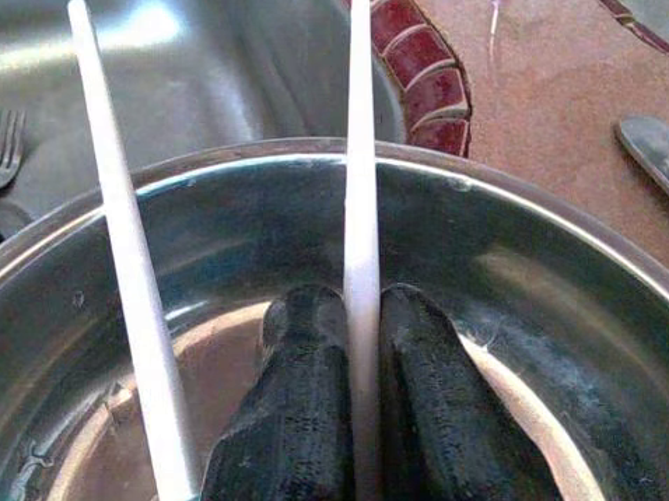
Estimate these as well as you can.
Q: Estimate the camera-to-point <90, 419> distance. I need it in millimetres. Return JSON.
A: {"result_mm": 133}
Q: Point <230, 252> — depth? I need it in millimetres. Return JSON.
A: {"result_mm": 145}
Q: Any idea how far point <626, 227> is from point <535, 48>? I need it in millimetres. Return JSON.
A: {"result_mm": 66}
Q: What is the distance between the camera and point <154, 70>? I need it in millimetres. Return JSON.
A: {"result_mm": 374}
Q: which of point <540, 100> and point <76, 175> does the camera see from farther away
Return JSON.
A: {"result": "point <76, 175>"}
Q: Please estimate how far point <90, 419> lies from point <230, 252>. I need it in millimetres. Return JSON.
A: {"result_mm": 53}
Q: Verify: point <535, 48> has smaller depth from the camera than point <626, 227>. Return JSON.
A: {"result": false}
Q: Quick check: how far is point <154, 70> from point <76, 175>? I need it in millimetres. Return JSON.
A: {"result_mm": 90}
